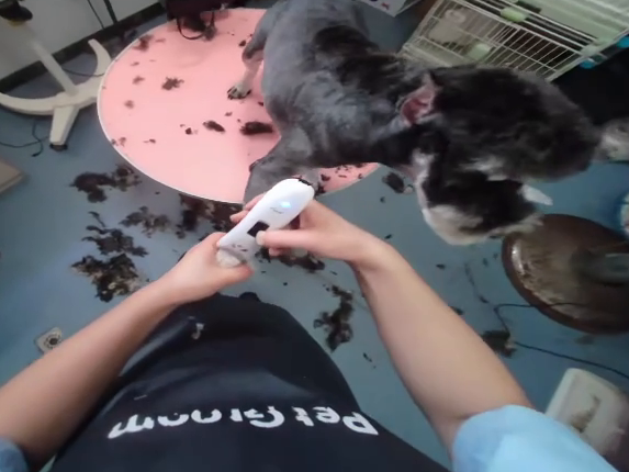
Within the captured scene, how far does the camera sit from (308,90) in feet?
1.20

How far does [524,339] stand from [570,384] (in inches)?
7.90

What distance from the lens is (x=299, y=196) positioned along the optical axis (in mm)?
314

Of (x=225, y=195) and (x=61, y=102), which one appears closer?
(x=225, y=195)

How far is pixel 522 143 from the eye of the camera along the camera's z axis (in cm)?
26.9

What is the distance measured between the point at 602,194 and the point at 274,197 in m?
2.24

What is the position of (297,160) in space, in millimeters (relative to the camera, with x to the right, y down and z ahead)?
(-17, -114, 391)

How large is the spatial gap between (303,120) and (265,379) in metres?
0.33

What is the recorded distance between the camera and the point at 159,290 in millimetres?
369

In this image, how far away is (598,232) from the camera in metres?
1.87

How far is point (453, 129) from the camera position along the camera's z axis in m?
0.28

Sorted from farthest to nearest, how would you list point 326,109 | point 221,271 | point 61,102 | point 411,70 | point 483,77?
point 61,102 > point 221,271 > point 326,109 > point 411,70 > point 483,77

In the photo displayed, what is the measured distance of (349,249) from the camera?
0.35m

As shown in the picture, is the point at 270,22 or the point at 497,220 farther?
the point at 270,22

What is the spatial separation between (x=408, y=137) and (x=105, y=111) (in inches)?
26.12

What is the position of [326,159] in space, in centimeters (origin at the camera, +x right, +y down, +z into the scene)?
(1.4, -11.1, 38.2)

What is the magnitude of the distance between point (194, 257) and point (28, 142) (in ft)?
5.36

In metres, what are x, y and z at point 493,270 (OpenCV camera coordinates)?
(0.702, 0.157, 1.706)

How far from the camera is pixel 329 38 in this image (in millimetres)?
379

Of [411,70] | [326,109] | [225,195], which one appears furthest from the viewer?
[225,195]

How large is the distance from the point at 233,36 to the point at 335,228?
2.519 feet

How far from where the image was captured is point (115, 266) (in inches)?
53.00

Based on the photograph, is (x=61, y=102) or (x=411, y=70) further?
(x=61, y=102)
